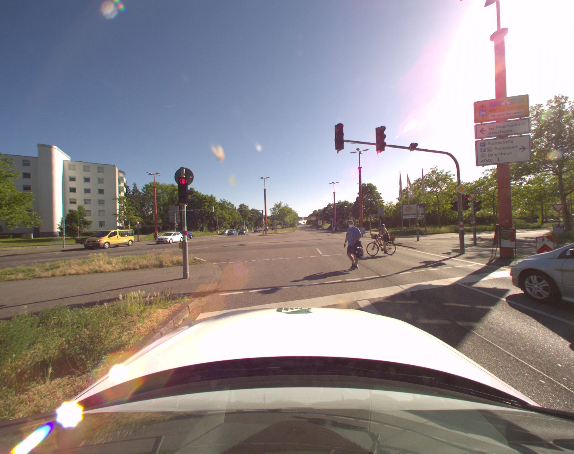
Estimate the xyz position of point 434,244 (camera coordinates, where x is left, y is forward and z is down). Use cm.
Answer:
(-1084, 1621, 139)

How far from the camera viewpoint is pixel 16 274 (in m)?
8.27

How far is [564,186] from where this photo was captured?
24221 millimetres

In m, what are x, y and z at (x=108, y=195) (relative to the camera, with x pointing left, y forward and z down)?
(47.86, 56.20, -7.77)

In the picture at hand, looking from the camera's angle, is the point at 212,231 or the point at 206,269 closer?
the point at 206,269

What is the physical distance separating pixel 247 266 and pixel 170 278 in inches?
111

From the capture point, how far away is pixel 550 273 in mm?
4015

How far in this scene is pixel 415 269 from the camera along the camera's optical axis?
24.6ft

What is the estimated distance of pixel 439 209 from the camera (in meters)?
37.0

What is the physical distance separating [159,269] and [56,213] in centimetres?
6251

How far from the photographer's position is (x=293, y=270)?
25.6 ft

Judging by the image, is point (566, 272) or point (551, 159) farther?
point (551, 159)

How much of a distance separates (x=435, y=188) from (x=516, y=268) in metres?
39.2

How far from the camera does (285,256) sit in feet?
38.6

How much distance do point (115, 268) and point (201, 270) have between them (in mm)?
3828

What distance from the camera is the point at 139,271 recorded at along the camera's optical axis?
8.29 m

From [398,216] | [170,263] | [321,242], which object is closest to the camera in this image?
[170,263]

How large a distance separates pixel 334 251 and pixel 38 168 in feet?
226

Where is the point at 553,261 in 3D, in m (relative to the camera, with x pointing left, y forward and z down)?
(-4.88, 4.00, 0.65)

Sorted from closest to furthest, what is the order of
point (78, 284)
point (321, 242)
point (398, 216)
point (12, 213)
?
point (78, 284) < point (321, 242) < point (12, 213) < point (398, 216)

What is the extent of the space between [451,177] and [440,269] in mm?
34436

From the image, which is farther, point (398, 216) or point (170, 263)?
point (398, 216)

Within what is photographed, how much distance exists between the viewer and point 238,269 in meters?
8.21
